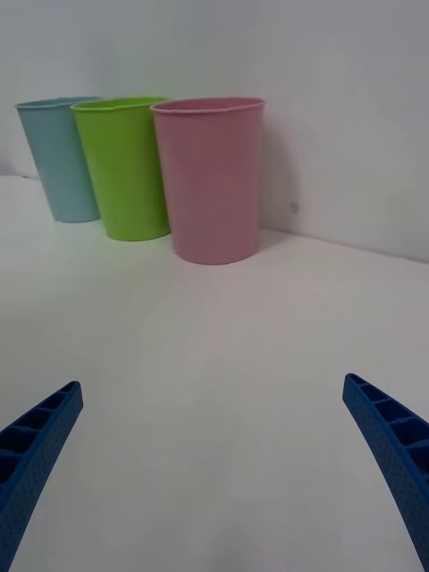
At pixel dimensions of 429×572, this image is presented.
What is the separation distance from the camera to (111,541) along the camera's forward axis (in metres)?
0.235

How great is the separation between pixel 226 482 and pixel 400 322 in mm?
274

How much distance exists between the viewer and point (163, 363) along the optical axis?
0.373 meters

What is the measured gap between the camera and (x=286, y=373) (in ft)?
1.155

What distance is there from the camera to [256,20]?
0.495m

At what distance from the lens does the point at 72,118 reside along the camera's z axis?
614mm

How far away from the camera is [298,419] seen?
12.07 inches

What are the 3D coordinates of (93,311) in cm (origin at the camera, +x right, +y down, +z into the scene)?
(-15.3, 3.0, 45.9)

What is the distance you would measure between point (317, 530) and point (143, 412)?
0.551 ft

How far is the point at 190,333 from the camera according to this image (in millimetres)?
410

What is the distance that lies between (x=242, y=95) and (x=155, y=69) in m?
0.185

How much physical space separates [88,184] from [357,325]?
1.801ft

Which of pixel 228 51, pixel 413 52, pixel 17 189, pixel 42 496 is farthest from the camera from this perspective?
pixel 17 189

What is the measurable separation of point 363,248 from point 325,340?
24.6 centimetres

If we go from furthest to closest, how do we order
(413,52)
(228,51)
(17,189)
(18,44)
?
1. (17,189)
2. (18,44)
3. (228,51)
4. (413,52)

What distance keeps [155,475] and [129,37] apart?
0.701m

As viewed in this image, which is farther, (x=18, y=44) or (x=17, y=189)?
(x=17, y=189)

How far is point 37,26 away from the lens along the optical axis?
73.5 cm

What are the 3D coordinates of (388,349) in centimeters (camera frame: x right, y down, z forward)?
(18.8, 6.4, 37.1)

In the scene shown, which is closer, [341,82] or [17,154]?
[341,82]

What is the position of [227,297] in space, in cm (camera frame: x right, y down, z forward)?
(2.2, 1.1, 46.7)

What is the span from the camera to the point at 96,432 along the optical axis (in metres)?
0.307

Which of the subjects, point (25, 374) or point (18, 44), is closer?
point (25, 374)
